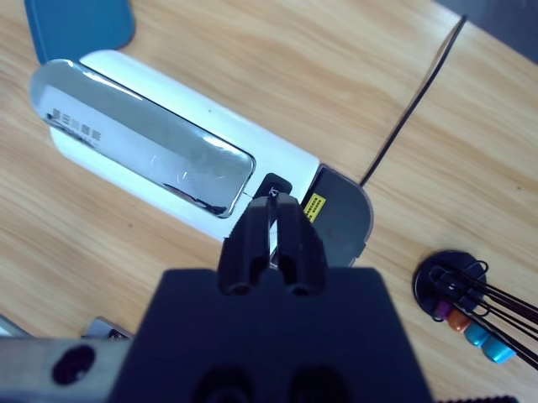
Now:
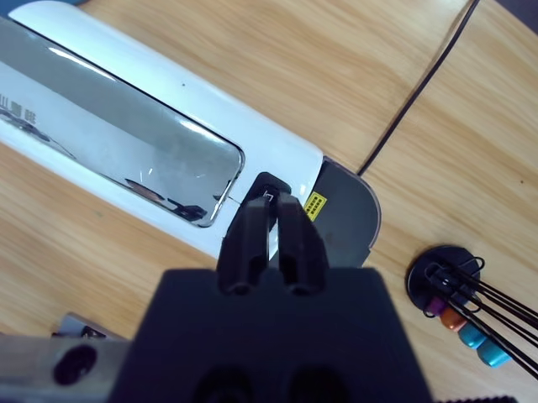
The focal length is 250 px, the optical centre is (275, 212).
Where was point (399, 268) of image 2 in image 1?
[406, 273]
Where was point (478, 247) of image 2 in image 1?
[481, 251]
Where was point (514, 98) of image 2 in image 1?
[502, 112]
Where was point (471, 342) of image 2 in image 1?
[476, 341]
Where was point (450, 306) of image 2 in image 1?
[455, 307]
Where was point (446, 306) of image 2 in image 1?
[453, 309]
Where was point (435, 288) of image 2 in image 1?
[441, 292]
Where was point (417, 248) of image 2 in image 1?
[421, 253]
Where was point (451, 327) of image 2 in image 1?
[458, 329]
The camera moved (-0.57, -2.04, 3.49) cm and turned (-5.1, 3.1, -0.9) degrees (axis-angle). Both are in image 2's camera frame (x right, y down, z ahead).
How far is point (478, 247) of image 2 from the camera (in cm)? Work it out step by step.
Same point in image 1: (481, 251)
Lens distortion: small
Without the rotation = (481, 251) rotated by (5.1, -3.1, 0.9) degrees = (457, 230)
Parallax in x = 457 - 478 = -21 px
Pixels from centre = 457 - 275 = 182 px
Depth = (focal length × move right - pixels from centre × move ahead) / parallax = (250 × (-0.57) - 182 × 3.49) / (-21) = (-142.5 - 635.18) / (-21) = -777.68 / (-21) = 37.0 cm
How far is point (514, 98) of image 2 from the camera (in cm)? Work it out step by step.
Same point in image 1: (502, 112)
Lens distortion: too large to triangulate
Estimated depth ≈ 33.0 cm
